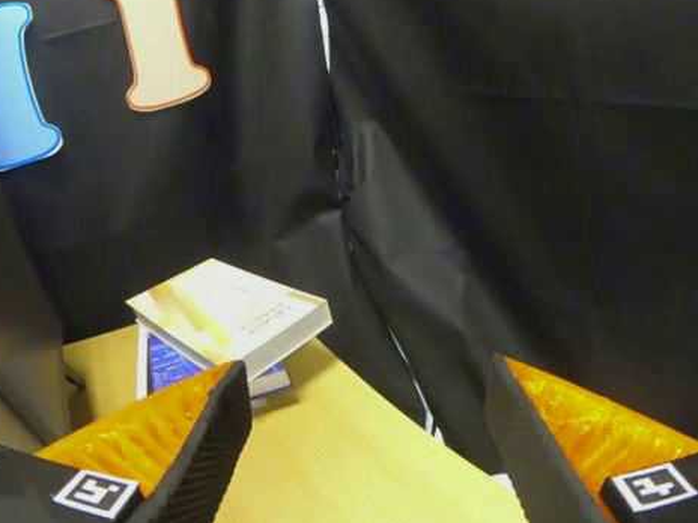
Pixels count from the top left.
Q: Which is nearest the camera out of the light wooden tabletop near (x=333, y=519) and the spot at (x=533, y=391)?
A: The spot at (x=533, y=391)
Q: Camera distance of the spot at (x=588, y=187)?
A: 50.6 cm
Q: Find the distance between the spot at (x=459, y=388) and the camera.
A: 89.2 cm
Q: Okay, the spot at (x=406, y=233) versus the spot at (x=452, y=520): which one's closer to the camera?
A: The spot at (x=452, y=520)
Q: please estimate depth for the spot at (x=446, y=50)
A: 58.2 cm
